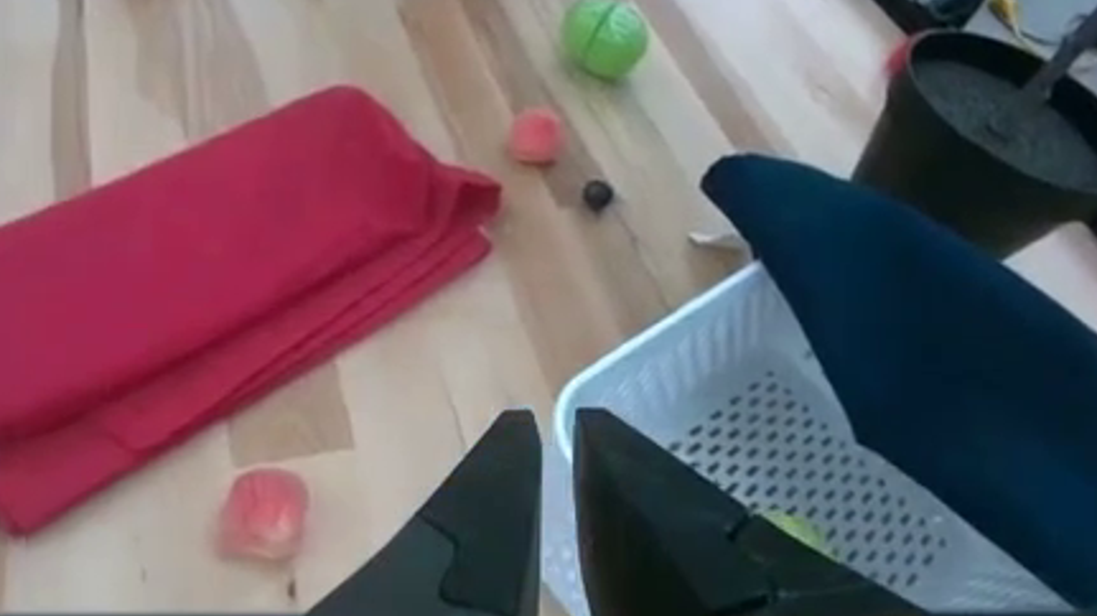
**Moving the dark navy cloth at column 1065, row 449 toward the pink fruit at column 265, row 505: is that a move to the left or to the right in this view?**
Left

**Is the pink fruit at column 265, row 505 less broad than 12 mm?**
Nope

